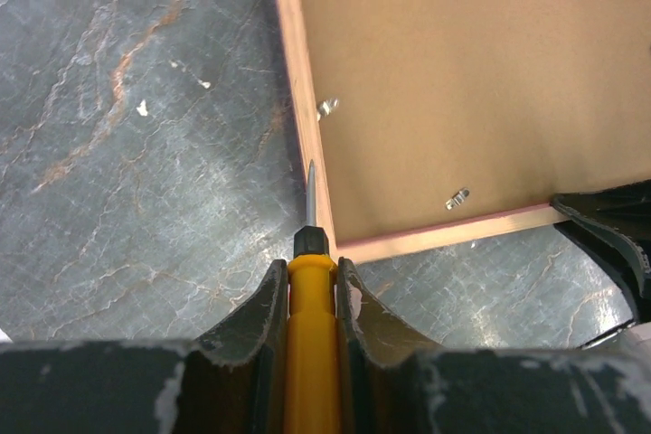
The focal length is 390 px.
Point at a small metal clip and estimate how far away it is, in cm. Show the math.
Pixel: (463, 193)
Edges: (446, 208), (468, 190)
Apparent size = √((468 − 446)² + (208 − 190)²) = 28 px
Actual size ≈ 2.4 cm
Distance = focal length × actual size / apparent size = 390 × 2.4 / 28 = 33.4 cm
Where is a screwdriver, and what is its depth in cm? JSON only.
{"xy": [311, 406], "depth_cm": 9.0}
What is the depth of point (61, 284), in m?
0.300
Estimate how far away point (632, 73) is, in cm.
32.0
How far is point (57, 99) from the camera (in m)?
0.268
